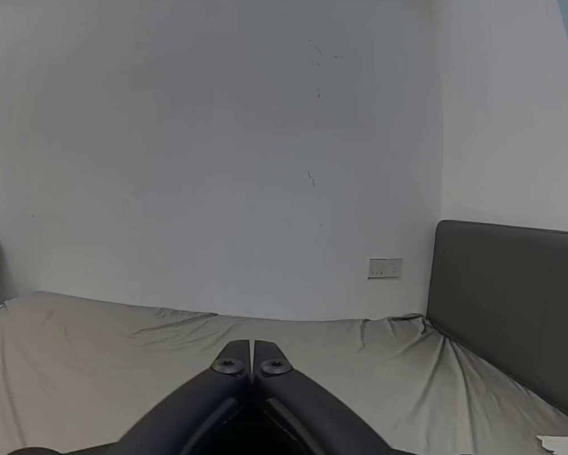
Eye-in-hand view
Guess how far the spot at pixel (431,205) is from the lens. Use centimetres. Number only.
149.9
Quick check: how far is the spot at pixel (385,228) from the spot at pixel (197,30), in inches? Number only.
51.7
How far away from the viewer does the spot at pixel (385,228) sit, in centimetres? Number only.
148.1
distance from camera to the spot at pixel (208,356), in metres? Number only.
1.033
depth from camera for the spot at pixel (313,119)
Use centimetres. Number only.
140.6
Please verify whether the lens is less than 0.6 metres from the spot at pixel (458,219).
No.
